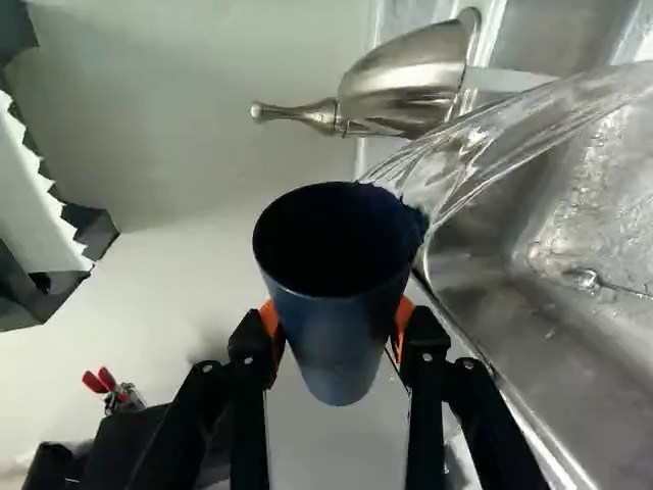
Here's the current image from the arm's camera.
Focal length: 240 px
[request] The surface at [108, 41] is how far from the camera? Measure in mm.
[reply] 292 millimeters
[request] How much more distant from the viewpoint is the surface at [339, 144] than the surface at [205, 80]? Measure in mm.
[reply] 105 millimeters
[request] depth from camera for the surface at [146, 234]
Measure in mm.
[reply] 436 millimeters
[request] depth from camera for the surface at [223, 222]
Measure in mm.
[reply] 465 millimeters
[request] does the camera sit more than 70 millimeters from the surface at [280, 292]
Write 1 for yes and 0 for no.
[reply] 1
